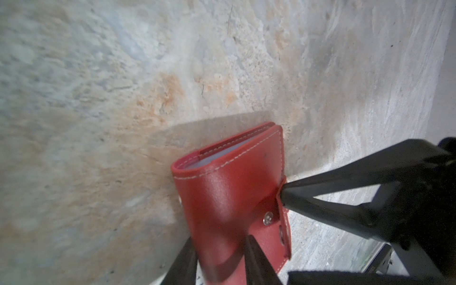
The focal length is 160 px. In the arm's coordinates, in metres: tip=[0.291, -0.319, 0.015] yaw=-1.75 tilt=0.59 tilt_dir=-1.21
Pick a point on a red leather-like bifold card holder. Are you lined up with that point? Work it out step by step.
Red leather-like bifold card holder: at (229, 192)
Going straight down, the gripper lands at: (219, 242)
Error right in the picture ≈ 0.002 m
Error up in the picture ≈ 0.032 m
Picture right, in the arm's axes = (cos(yaw), sin(yaw)) = (cos(-1.75), sin(-1.75)) = (-0.178, -0.984)
Picture up, in the arm's axes = (-sin(yaw), cos(yaw)) = (0.984, -0.178)
Move = error right · picture right + error up · picture up = 0.002 · (-0.178, -0.984) + 0.032 · (0.984, -0.178) = (0.031, -0.008) m
New position = tip + move = (0.291, -0.319) + (0.031, -0.008) = (0.322, -0.327) m
Length of the move = √(0.031² + (-0.008)²) = 0.032 m
Lined up (within 0.02 m)? 0.032 ≥ 0.02, so no
